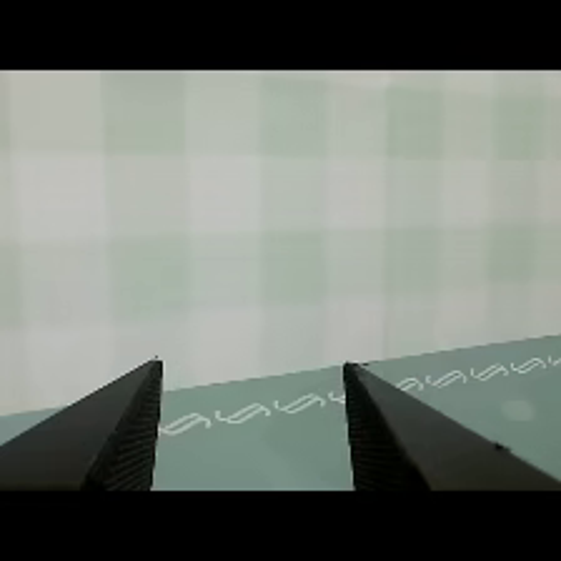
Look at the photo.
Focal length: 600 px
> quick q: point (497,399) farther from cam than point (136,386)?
yep
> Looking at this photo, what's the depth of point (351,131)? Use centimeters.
33.2 cm
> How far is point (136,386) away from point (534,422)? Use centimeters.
38.7 cm
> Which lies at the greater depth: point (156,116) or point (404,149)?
point (404,149)
